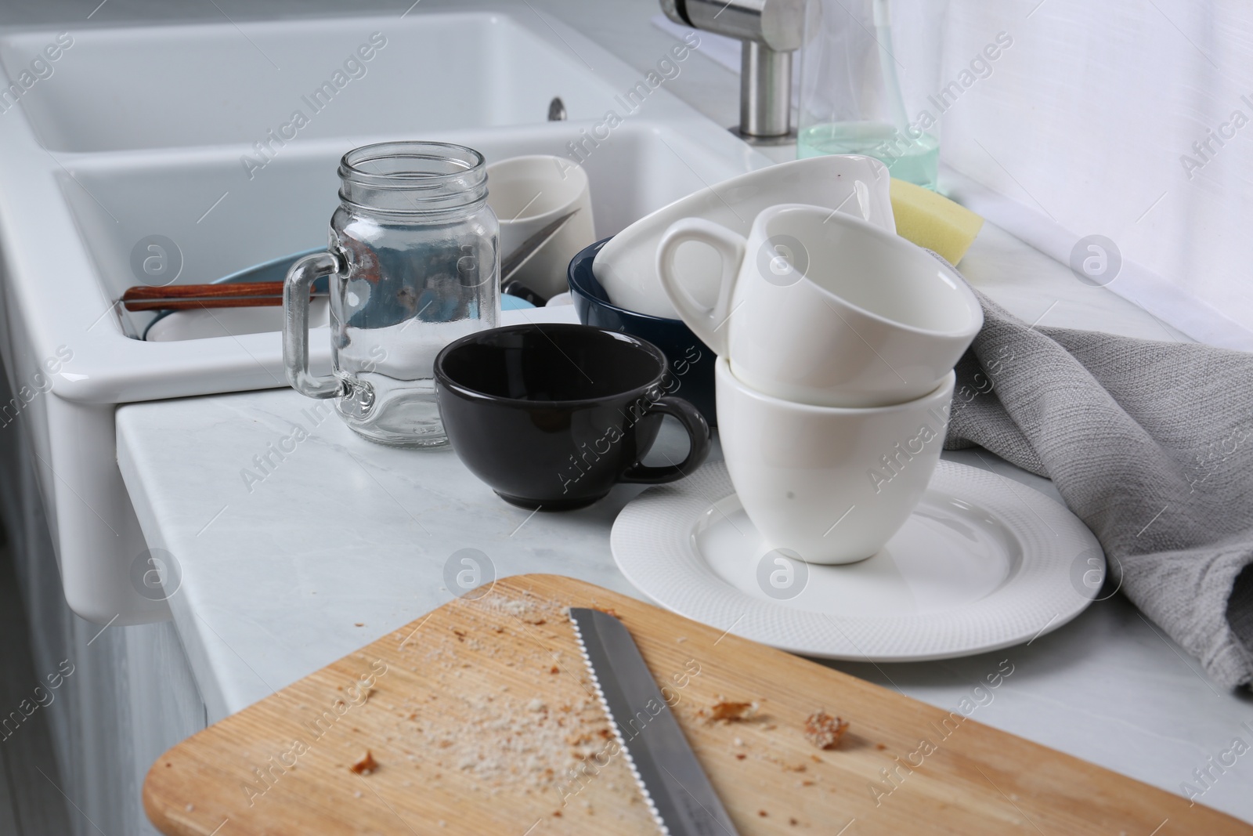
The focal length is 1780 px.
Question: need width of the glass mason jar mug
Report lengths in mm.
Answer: 102

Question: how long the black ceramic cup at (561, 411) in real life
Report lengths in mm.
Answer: 120

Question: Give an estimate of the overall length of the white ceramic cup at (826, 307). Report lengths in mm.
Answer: 130

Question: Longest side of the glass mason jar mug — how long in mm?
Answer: 145

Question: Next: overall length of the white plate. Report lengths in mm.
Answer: 205

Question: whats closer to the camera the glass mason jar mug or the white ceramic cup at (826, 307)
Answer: white ceramic cup

